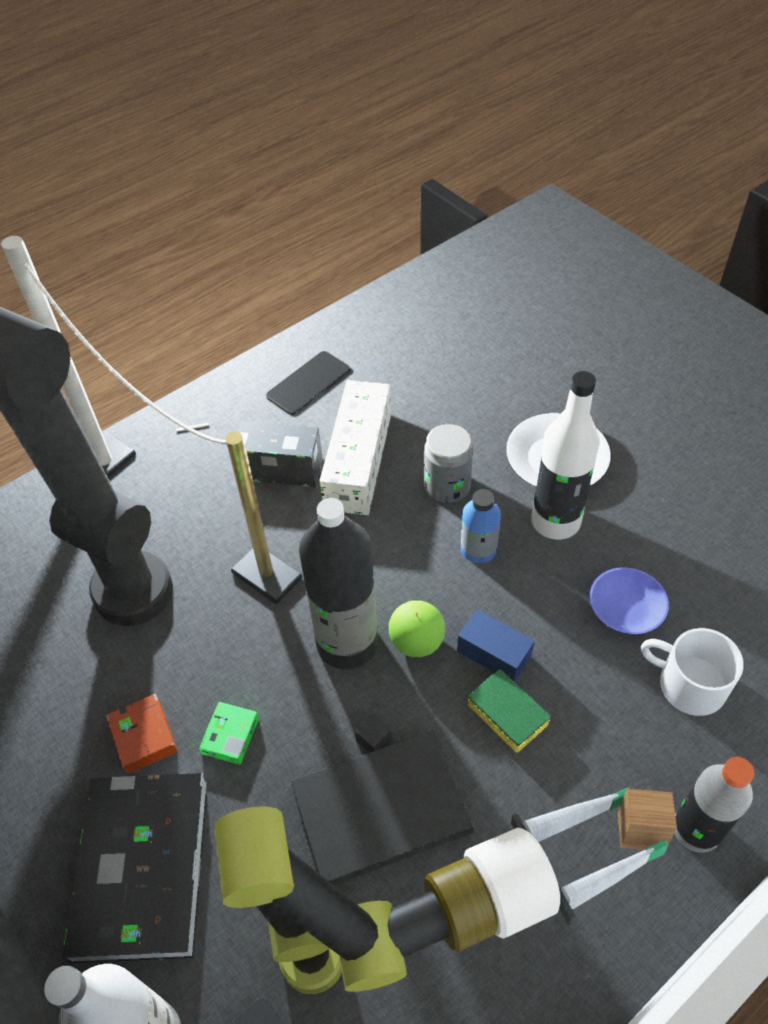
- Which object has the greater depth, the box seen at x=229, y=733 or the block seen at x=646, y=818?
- the box
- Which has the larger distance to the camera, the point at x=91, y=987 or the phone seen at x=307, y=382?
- the phone seen at x=307, y=382
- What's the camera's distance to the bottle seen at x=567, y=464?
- ~126 cm
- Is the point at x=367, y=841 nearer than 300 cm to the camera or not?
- yes
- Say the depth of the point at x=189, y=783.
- ~116 cm
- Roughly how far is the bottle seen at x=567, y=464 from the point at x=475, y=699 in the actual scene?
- ~34 cm
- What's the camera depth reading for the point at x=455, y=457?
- ~136 cm
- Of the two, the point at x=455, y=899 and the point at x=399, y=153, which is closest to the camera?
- the point at x=455, y=899
